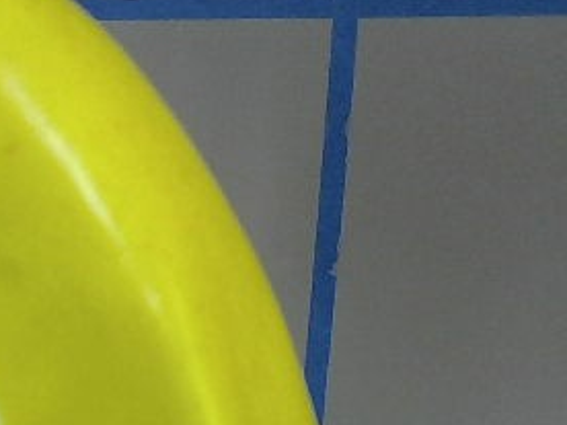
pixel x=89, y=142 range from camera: 9.0 cm
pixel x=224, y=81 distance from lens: 40.1 cm
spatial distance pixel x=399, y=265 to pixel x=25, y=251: 30.3 cm
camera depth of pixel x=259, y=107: 39.7 cm
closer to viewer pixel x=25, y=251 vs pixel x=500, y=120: pixel x=25, y=251
